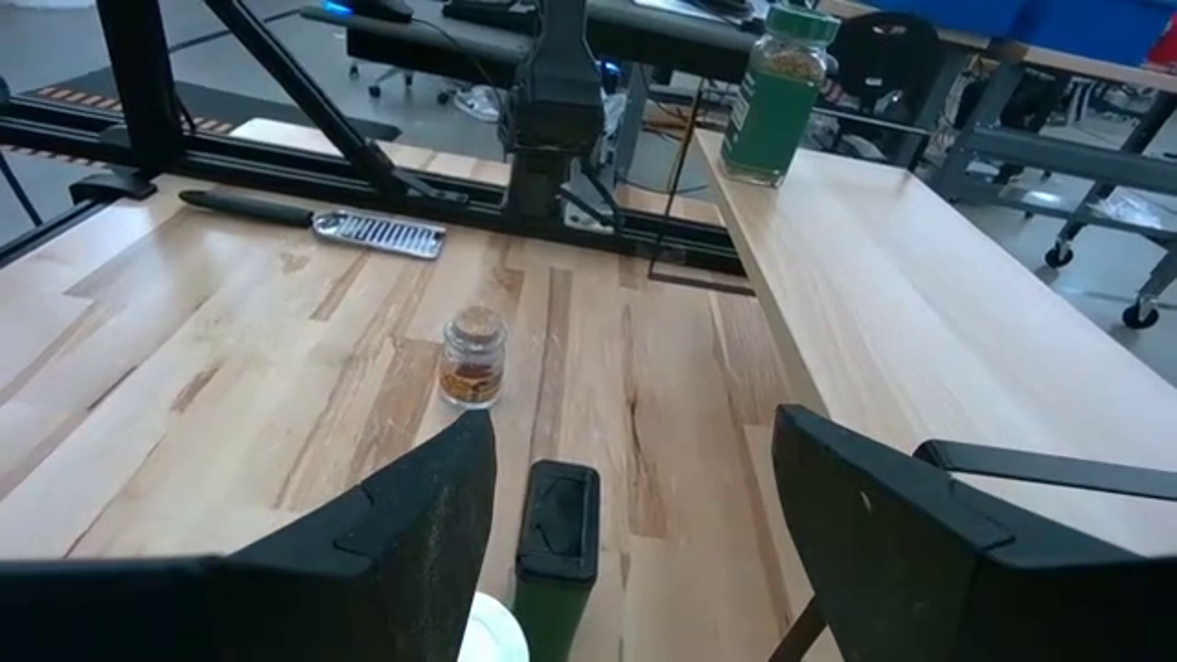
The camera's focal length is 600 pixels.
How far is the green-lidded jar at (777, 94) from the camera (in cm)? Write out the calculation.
Physical span ≈ 4.7 cm
Edges: (741, 83), (811, 106)
Apparent span = √((811 − 741)² + (106 − 83)²) = 74 px
Distance from the camera = focal length × physical span / apparent span = 600 × 4.7 / 74 = 38.1 cm
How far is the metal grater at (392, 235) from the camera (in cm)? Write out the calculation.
Physical span ≈ 11.8 cm
Edges: (313, 222), (441, 244)
Apparent span = √((441 − 313)² + (244 − 222)²) = 130 px
Distance from the camera = focal length × physical span / apparent span = 600 × 11.8 / 130 = 54.5 cm
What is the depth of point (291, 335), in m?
0.422
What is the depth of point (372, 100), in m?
3.190
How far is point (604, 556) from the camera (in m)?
0.324
